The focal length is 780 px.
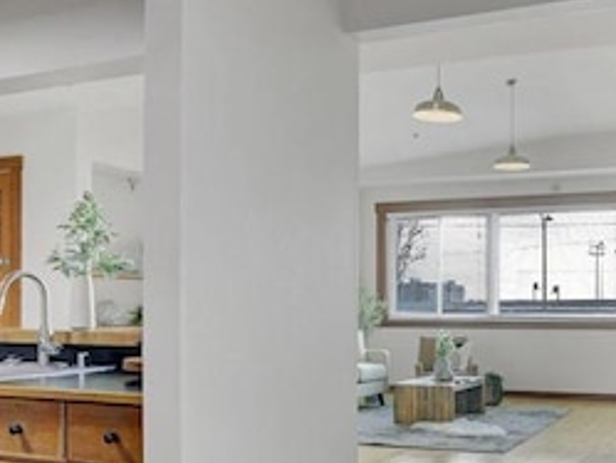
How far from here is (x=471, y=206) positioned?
9207 mm

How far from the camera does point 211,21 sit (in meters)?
2.21

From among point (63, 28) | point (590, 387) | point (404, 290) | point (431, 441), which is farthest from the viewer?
point (404, 290)

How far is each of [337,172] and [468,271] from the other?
6.84 m

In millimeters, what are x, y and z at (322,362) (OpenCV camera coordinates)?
(56, 445, 2627)

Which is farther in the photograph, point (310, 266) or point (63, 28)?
point (63, 28)

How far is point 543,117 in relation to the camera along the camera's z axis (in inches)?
297

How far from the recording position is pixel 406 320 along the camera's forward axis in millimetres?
9497

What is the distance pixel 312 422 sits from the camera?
100 inches

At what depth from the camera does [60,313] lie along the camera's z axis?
21.5 ft

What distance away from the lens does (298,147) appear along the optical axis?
2561 millimetres

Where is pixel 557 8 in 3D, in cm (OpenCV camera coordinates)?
(78, -69, 242)

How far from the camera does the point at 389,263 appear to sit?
9759 mm

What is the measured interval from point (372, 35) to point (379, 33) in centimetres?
5

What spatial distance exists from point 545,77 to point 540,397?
3.91m

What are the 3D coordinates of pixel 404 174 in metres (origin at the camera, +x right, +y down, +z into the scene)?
(1.16, -0.65, 9.21)

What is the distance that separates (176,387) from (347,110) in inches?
48.9

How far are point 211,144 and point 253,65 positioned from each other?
0.32 meters

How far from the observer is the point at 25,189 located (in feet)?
21.1

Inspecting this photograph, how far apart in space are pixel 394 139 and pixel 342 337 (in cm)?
562

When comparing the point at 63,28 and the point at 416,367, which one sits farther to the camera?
the point at 416,367

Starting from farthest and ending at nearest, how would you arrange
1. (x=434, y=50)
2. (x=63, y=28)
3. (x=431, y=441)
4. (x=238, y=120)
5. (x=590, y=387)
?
(x=590, y=387)
(x=431, y=441)
(x=434, y=50)
(x=63, y=28)
(x=238, y=120)

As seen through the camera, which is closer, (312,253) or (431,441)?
(312,253)
